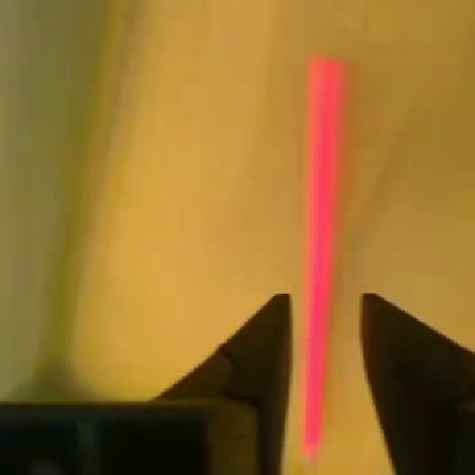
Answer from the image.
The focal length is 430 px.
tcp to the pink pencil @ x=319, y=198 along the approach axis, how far Something like 57 millimeters.
